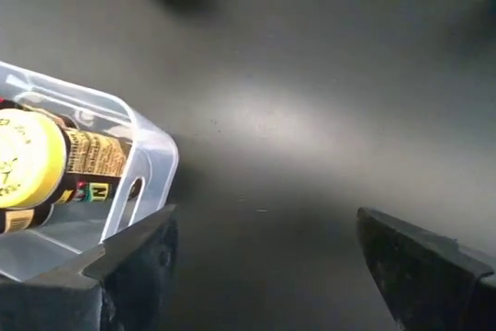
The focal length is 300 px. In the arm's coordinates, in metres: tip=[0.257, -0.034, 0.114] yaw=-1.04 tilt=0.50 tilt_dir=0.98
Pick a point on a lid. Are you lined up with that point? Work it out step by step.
Lid: pixel (14, 148)
Spot straight below the gripper: (293, 205)
Error right in the image ≈ -0.124 m
Error up in the image ≈ 0.028 m
Image right, in the arm's axes = (cos(yaw), sin(yaw)) = (cos(-1.04), sin(-1.04)) = (0.506, -0.862)
Image up, in the arm's axes = (-sin(yaw), cos(yaw)) = (0.862, 0.506)
Move = error right * image right + error up * image up = -0.124 * (0.506, -0.862) + 0.028 * (0.862, 0.506) = (-0.039, 0.121) m
New position = tip + move = (0.257, -0.034) + (-0.039, 0.121) = (0.218, 0.087) m
Distance to move = sqrt((-0.039)^2 + 0.121^2) = 0.127 m
Lined up (within 0.02 m)? 0.127 >= 0.02, so no
